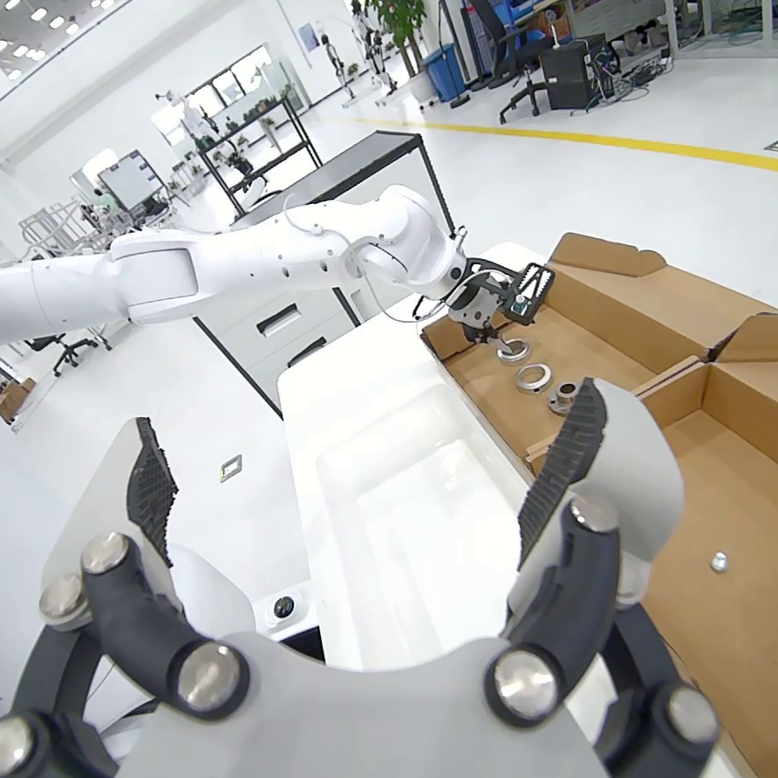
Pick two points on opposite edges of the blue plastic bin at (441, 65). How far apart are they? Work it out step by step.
Real size ≈ 49.1 cm
Edges: (436, 50), (457, 96)
Apparent size = √((457 − 436)² + (96 − 50)²) = 51 px
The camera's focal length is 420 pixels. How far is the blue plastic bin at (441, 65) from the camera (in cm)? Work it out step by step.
Depth = focal length × real size ÷ apparent size = 420 × 49.1 ÷ 51 = 404.4 cm
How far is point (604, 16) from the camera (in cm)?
291.7
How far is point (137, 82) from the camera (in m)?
4.877
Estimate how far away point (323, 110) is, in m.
5.491
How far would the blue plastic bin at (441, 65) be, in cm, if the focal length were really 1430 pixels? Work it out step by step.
Depth = focal length × real size ÷ apparent size = 1430 × 49.1 ÷ 51 = 1376.7 cm
